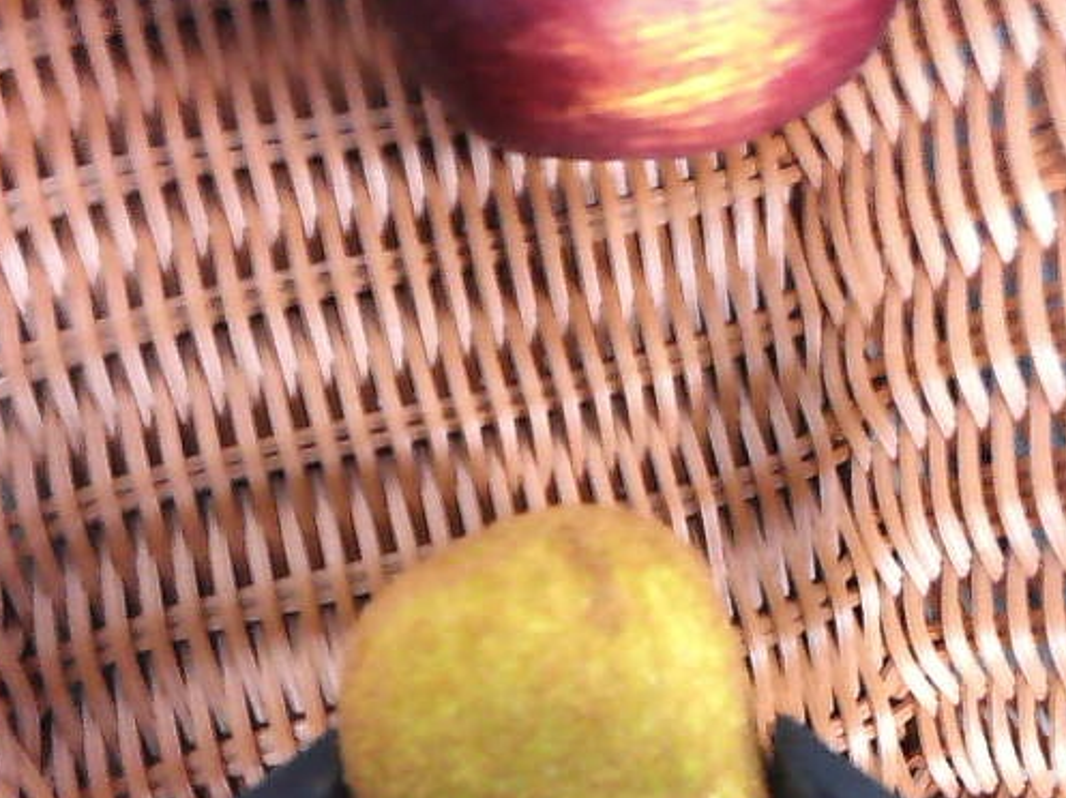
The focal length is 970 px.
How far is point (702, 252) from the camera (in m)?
0.156
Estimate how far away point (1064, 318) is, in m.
0.125
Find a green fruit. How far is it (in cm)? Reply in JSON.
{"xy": [554, 758], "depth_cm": 9.9}
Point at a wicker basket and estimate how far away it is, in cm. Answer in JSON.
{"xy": [230, 331], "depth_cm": 14.5}
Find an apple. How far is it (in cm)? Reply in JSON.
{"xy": [590, 78], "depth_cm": 11.0}
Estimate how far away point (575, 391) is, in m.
0.154
